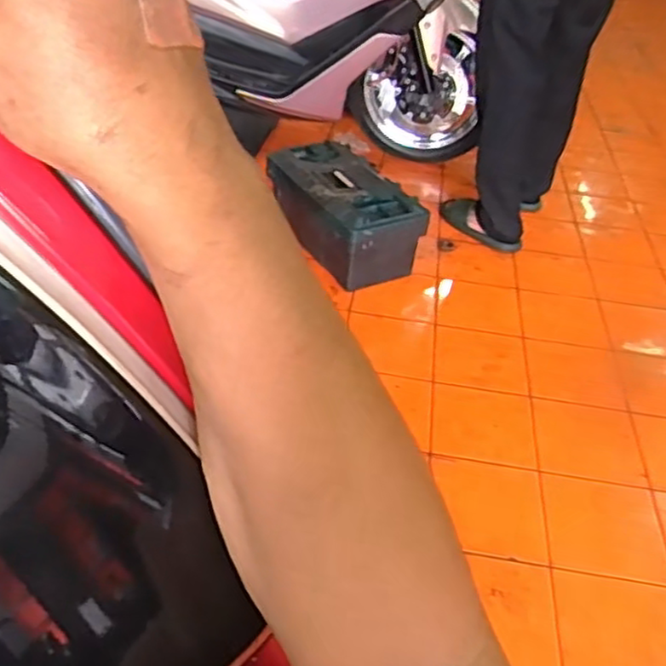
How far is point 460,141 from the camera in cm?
230.9

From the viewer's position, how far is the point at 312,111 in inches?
84.84

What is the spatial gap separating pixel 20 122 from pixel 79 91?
2.3cm

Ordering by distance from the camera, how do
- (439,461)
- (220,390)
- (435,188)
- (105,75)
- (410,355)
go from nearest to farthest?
(105,75)
(220,390)
(439,461)
(410,355)
(435,188)

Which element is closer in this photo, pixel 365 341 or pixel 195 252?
pixel 195 252

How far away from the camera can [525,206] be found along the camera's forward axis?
7.374ft

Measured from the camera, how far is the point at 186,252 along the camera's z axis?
21.8cm

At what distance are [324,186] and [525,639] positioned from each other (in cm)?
113.1

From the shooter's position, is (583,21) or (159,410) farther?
(583,21)

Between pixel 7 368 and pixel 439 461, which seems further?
pixel 439 461

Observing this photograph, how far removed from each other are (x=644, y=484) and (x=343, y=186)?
38.68 inches

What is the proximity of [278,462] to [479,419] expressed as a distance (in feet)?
3.94

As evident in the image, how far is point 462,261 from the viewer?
1915 millimetres

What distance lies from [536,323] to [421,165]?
95.9cm

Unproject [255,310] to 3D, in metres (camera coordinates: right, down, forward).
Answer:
(-0.026, -0.007, 0.225)

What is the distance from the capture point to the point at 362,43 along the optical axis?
2.02m

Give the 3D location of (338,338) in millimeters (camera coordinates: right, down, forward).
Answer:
(2, 2, 248)

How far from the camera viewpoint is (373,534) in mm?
243

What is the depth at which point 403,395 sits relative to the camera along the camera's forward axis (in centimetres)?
140.3

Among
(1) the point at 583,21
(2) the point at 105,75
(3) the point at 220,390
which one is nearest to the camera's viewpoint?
(2) the point at 105,75

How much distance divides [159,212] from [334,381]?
82mm

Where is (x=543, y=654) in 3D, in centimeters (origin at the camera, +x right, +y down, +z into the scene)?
(30.9, 47.2, 100.2)

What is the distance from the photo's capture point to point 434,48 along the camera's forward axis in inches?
80.37
